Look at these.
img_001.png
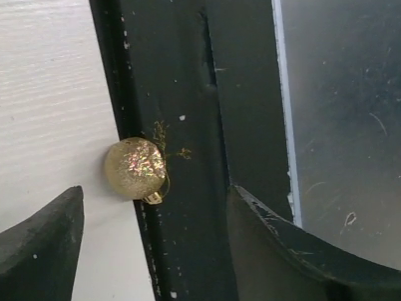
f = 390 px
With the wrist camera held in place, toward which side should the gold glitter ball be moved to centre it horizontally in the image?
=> right
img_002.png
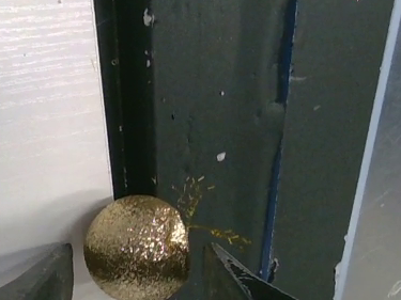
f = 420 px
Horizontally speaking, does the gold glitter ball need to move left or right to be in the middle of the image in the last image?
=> right
